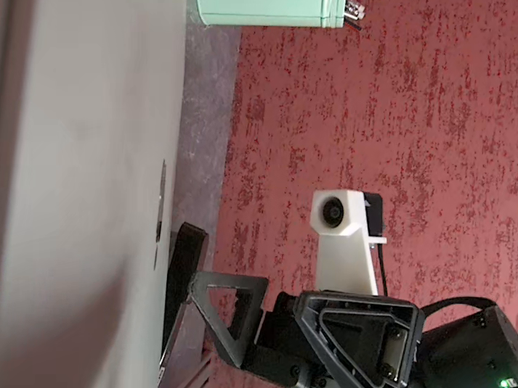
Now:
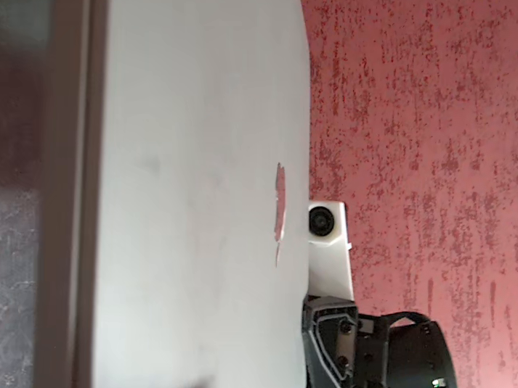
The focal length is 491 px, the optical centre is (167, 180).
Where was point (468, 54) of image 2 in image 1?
out of view
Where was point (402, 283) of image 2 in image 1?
hidden
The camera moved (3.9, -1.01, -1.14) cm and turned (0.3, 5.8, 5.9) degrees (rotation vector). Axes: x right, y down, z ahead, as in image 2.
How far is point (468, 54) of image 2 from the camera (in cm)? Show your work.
In image 1: out of view, so can't triangulate
Depth by eye ≈ 77.6 cm
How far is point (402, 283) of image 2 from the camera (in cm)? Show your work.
In image 1: hidden, so can't triangulate
Depth by eye ≈ 77.4 cm
